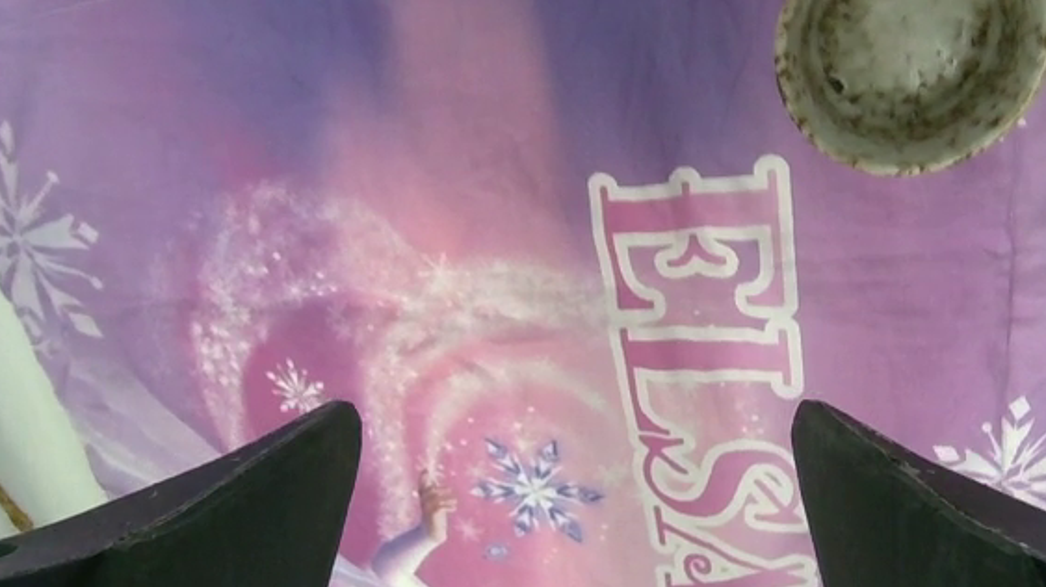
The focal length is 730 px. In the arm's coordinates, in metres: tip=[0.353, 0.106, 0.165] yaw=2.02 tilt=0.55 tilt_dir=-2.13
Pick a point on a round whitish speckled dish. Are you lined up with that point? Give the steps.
Round whitish speckled dish: pixel (916, 36)
Where the gripper would land: (696, 220)
Gap right in the image ≈ 0.065 m
Gap up in the image ≈ 0.068 m
Image right, in the arm's axes = (cos(yaw), sin(yaw)) = (cos(2.02), sin(2.02)) = (-0.434, 0.901)
Image up, in the arm's axes = (-sin(yaw), cos(yaw)) = (-0.901, -0.434)
Move = gap right × image right + gap up × image up = 0.065 × (-0.434, 0.901) + 0.068 × (-0.901, -0.434) = (-0.089, 0.029) m
Goal = tip + move = (0.353, 0.106) + (-0.089, 0.029) = (0.264, 0.135) m
Length of the move = √((-0.089)² + 0.029²) = 0.094 m
Lined up (within 0.02 m)? 0.094 ≥ 0.02, so no
